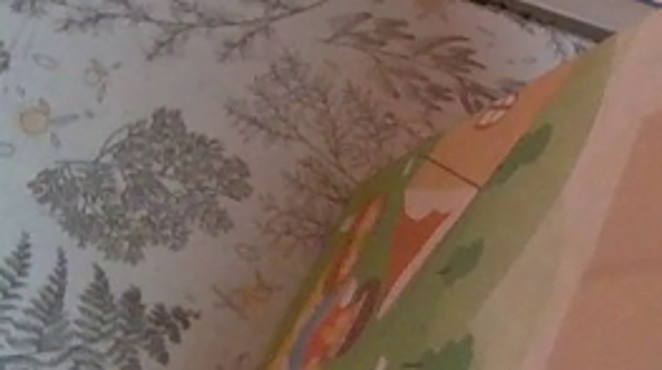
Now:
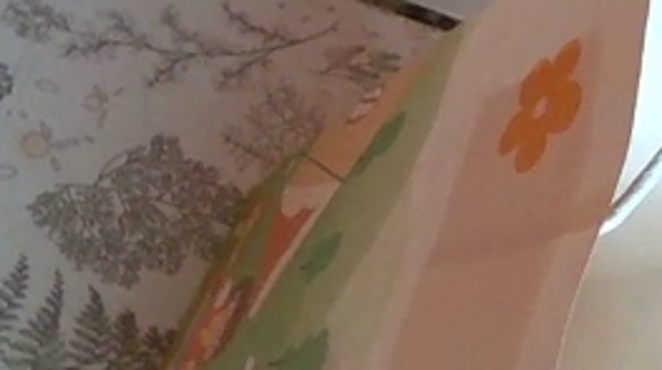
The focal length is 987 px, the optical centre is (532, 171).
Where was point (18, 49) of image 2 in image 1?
[14, 24]
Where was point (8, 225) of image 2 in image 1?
[9, 203]
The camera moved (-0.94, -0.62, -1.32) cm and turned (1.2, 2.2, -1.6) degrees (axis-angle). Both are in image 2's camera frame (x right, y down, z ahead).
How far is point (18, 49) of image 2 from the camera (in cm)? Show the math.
In image 1: (14, 24)
Lens distortion: small
Corrected for the turn = (14, 24) rotated by (-1.2, -2.2, 1.6) degrees = (-30, 27)
Shift in x = -30 - 18 = -48 px
Pixels from centre = -30 - 532 = -562 px
Depth = (focal length * move right - pixels from centre * move ahead) / shift = (987 * (-0.94) - (-562) * (-1.32)) / (-48) = (-927.78 - 741.84) / (-48) = -1669.62 / (-48) = 34.8 cm
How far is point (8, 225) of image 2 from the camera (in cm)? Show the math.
In image 1: (9, 203)
Lens distortion: small
Corrected for the turn = (9, 203) rotated by (-1.2, -2.2, 1.6) degrees = (-42, 209)
Shift in x = -42 - 8 = -50 px
Pixels from centre = -42 - 532 = -574 px
Depth = (focal length * move right - pixels from centre * move ahead) / shift = (987 * (-0.94) - (-574) * (-1.32)) / (-50) = (-927.78 - 757.68) / (-50) = -1685.46 / (-50) = 33.7 cm
